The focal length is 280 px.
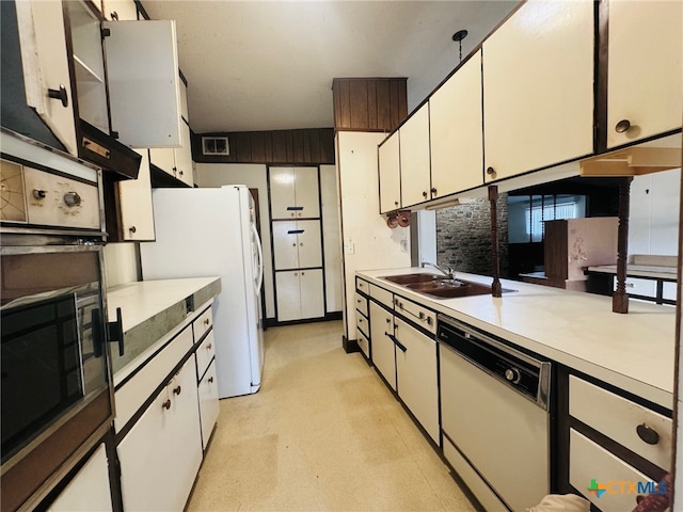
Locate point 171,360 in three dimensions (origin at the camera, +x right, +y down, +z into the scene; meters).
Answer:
(-0.72, 0.44, 1.20)

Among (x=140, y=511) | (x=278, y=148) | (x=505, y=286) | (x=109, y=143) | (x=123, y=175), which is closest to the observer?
(x=140, y=511)

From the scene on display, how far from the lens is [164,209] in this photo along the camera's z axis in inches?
85.4

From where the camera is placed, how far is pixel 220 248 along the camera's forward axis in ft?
7.36

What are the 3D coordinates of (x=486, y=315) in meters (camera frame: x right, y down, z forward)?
(0.60, 0.25, 1.18)

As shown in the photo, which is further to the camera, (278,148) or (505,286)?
(278,148)

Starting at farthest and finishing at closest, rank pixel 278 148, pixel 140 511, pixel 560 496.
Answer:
pixel 278 148 → pixel 140 511 → pixel 560 496

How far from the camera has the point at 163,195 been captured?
2.15 m

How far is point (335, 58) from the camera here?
97.0 inches

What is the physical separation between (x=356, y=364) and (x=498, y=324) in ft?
6.64

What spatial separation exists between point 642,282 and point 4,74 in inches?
213

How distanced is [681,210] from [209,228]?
2372 millimetres

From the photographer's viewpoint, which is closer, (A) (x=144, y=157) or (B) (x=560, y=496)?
(B) (x=560, y=496)

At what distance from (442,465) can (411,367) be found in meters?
0.52

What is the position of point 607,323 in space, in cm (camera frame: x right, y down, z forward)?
(92, 23, 98)

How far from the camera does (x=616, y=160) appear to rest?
989mm

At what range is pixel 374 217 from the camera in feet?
10.0

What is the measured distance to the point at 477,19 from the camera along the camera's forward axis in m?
2.07

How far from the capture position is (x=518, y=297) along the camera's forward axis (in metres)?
1.46

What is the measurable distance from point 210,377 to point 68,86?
62.8 inches

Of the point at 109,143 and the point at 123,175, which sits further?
the point at 123,175

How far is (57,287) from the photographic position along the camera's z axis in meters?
0.60

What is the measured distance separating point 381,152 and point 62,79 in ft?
8.08
